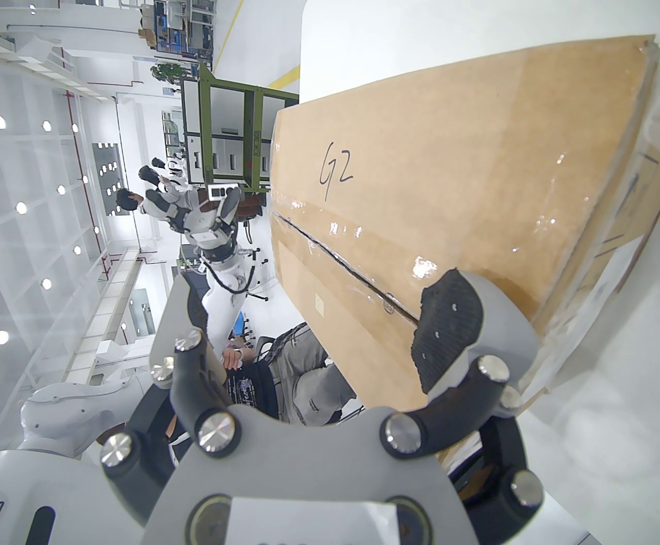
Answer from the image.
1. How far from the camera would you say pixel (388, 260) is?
14.8 centimeters
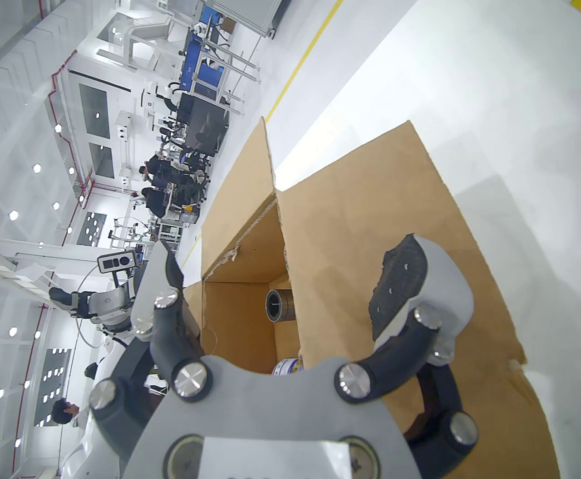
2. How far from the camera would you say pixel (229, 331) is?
41.5 centimeters
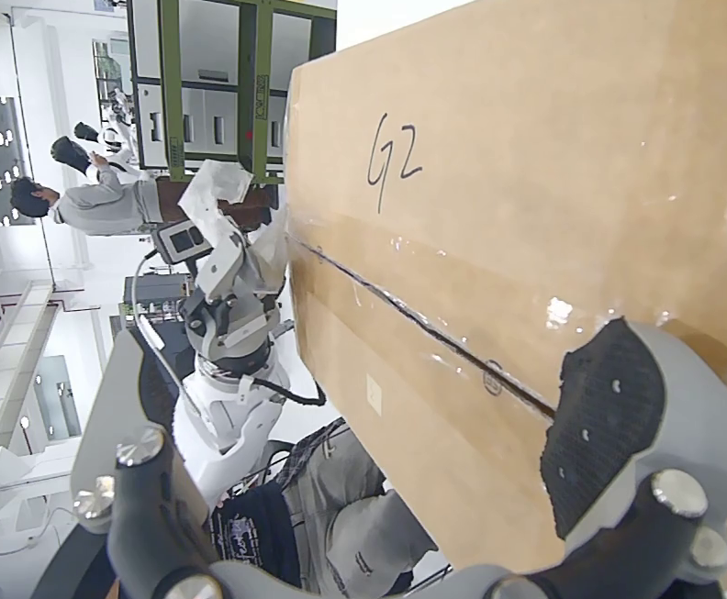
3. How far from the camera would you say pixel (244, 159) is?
190.5 centimeters
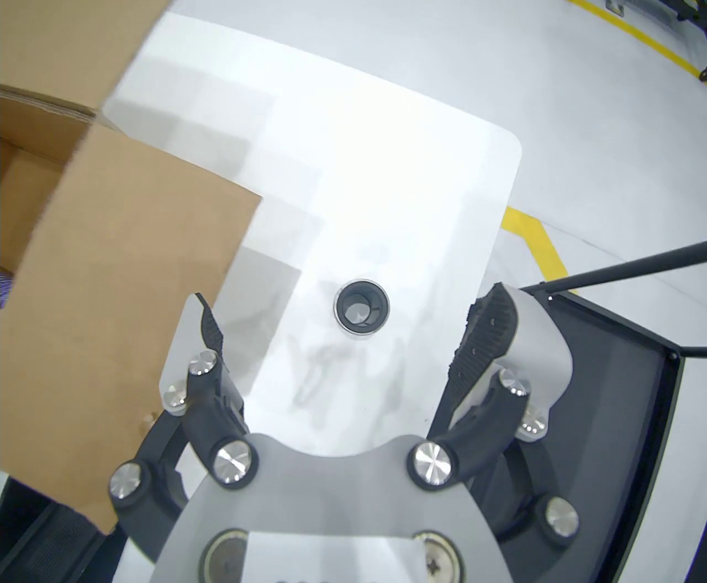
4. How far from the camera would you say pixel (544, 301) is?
52.7 centimeters
